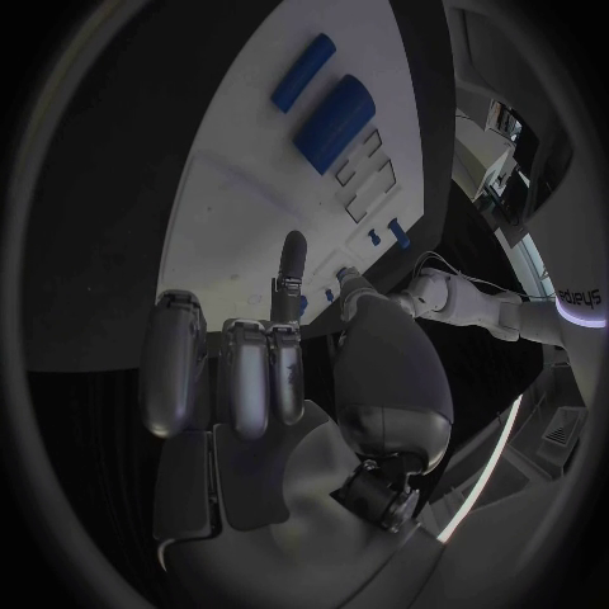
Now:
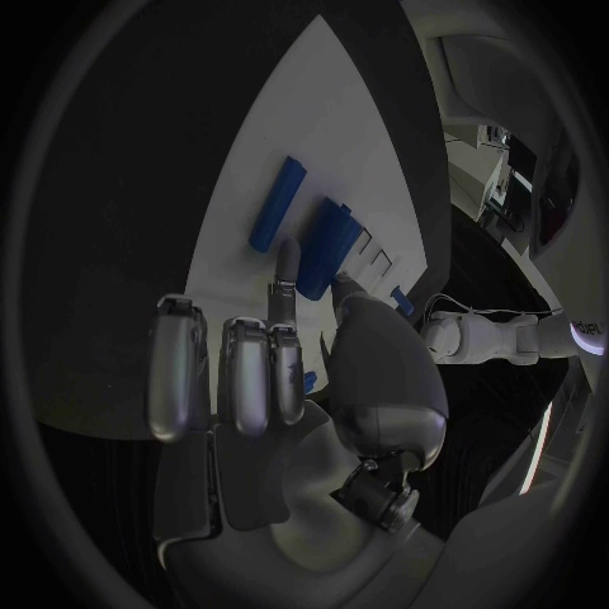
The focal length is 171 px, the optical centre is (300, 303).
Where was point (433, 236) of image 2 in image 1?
[434, 182]
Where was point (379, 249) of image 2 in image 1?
[387, 159]
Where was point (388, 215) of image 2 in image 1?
[398, 134]
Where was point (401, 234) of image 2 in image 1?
[406, 161]
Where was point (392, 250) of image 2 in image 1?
[396, 175]
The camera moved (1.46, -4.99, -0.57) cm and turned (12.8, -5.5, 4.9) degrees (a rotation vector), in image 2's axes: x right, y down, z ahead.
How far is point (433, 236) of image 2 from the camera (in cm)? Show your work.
Same point in image 1: (434, 182)
Lens distortion: too large to triangulate
Depth ≈ 24.4 cm
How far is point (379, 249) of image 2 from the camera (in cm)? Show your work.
Same point in image 1: (387, 159)
Lens distortion: too large to triangulate
Depth ≈ 16.2 cm
